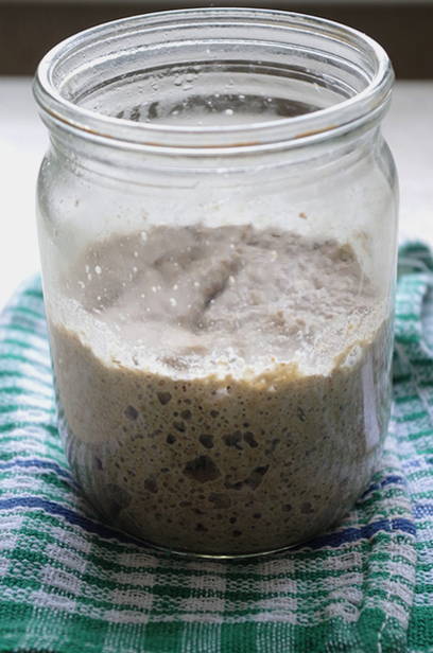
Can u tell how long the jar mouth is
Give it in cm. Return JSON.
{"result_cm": 9.5}
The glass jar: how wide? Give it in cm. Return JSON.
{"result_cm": 8.5}
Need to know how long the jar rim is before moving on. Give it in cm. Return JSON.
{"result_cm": 8.2}
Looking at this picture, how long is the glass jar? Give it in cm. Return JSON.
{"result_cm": 13.3}
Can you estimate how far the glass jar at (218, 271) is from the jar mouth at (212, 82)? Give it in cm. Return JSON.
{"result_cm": 7.6}
